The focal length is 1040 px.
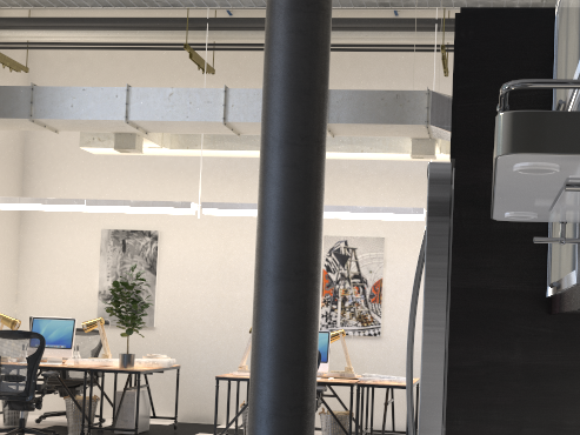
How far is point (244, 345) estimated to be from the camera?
12635 millimetres

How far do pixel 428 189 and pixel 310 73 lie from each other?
18.1 ft

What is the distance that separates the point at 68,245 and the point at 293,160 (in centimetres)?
583

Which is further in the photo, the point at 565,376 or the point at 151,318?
the point at 151,318

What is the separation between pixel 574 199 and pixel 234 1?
9.95m

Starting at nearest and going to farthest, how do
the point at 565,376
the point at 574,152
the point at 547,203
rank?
1. the point at 574,152
2. the point at 547,203
3. the point at 565,376

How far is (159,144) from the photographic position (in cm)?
1126

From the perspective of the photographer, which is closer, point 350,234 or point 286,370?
point 286,370

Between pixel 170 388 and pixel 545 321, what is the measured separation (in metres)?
10.4

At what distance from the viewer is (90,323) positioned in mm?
11541

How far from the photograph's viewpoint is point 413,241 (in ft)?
40.6

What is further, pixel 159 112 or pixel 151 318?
pixel 151 318

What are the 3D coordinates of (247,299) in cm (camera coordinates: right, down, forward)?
(-51, 100, 1268)

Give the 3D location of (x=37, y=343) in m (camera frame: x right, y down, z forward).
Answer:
(-2.43, 1.22, 10.13)

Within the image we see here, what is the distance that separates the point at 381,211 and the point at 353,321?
204 centimetres

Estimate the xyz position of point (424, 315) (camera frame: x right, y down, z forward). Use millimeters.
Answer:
(357, 261, 2752)

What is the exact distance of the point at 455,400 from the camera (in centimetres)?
271

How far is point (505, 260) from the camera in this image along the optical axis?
2726mm

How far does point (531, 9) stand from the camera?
2782mm

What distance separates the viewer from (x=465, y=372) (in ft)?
8.91

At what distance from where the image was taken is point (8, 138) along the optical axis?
12978 millimetres

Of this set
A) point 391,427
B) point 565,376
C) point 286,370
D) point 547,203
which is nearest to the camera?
point 547,203

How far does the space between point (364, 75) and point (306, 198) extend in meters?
4.91
